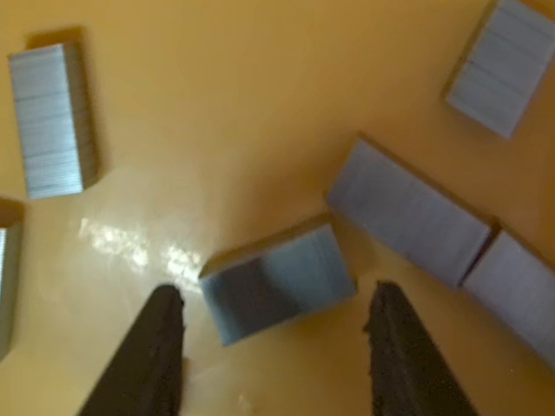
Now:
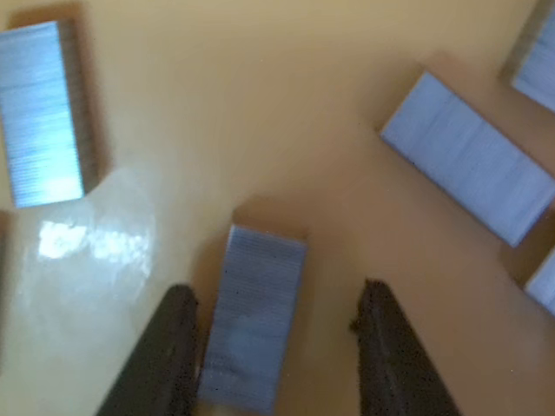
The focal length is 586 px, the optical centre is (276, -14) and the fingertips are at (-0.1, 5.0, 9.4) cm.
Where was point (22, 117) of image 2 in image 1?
[35, 123]
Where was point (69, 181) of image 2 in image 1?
[73, 177]
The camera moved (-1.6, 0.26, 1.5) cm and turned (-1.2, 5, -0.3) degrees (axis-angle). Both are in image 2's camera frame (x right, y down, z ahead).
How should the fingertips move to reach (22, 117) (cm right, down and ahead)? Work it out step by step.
Same point in image 1: (35, 123)
Lens distortion: small
Without the rotation = (35, 123) rotated by (1.2, -5, 0.3) degrees = (-27, 114)
Parallax in x = -27 - 22 = -49 px
Pixels from centre = -27 - 276 = -303 px
Depth = (focal length × move right - pixels from centre × move ahead) / parallax = (586 × (-1.6) - (-303) × 1.5) / (-49) = (-937.6 - (-454.5)) / (-49) = -483.1 / (-49) = 9.9 cm
Right of the camera = (x - centre x) × depth / focal length = (22 - 276) × 9.9 / 586 = -4.3 cm
Down from the camera = (y - centre y) × depth / focal length = (117 - (-14)) × 9.9 / 586 = 2.2 cm
From the fingertips = (right, down, depth) - fingertips = (-4.3, 2.2, 9.9) - (-0.1, 5.0, 9.4) = (-4.2, -2.8, 0.5) cm
Would the fingertips close on that exact spot? no
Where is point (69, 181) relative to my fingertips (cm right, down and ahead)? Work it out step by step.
Same point in image 1: (73, 177)
Lens distortion: small
Without the rotation = (73, 177) rotated by (1.2, -5, 0.3) degrees = (14, 169)
Parallax in x = 14 - 69 = -55 px
Pixels from centre = 14 - 276 = -262 px
Depth = (focal length × move right - pixels from centre × move ahead) / parallax = (586 × (-1.6) - (-262) × 1.5) / (-55) = (-937.6 - (-393)) / (-55) = -544.6 / (-55) = 9.9 cm
Right of the camera ≈ -3.5 cm
Down from the camera ≈ 3.1 cm
From the fingertips = (right, down, depth) - fingertips = (-3.5, 3.1, 9.9) - (-0.1, 5.0, 9.4) = (-3.4, -1.9, 0.5) cm
Would the fingertips close on that exact spot? maybe
